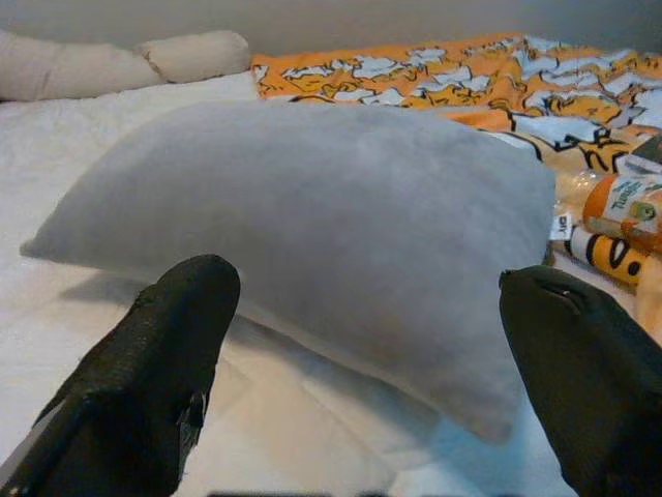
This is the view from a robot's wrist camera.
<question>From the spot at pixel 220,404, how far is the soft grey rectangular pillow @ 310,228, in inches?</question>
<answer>Looks like 6.1 in.</answer>
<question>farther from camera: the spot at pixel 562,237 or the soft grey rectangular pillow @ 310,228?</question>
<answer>It would be the spot at pixel 562,237.</answer>
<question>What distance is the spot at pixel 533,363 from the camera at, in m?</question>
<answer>0.087 m from the camera.</answer>
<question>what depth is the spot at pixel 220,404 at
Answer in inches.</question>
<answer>The camera is 12.3 in from the spot at pixel 220,404.</answer>
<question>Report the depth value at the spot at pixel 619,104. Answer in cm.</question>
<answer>It's roughly 73.5 cm from the lens.</answer>
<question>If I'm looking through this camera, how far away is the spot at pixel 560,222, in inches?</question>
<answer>Depth: 13.0 in.</answer>
